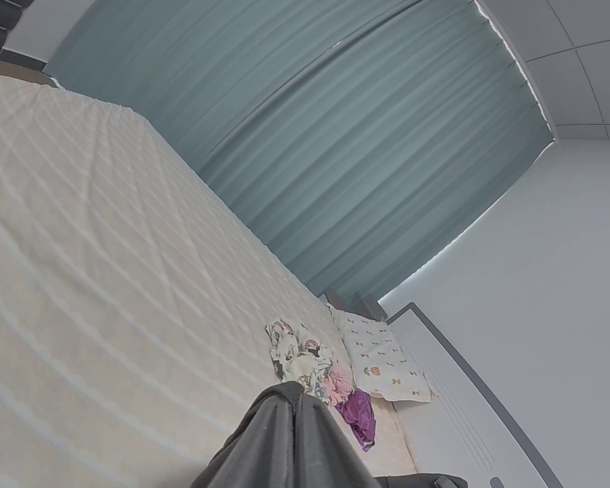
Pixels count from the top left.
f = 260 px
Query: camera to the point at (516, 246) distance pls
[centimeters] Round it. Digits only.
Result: 137
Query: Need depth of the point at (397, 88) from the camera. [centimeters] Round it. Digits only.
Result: 160
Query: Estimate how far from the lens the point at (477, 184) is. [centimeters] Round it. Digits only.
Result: 182
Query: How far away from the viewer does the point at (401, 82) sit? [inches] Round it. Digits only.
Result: 63
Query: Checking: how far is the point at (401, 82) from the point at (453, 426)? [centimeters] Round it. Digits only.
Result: 203
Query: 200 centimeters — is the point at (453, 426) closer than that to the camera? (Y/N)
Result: Y.
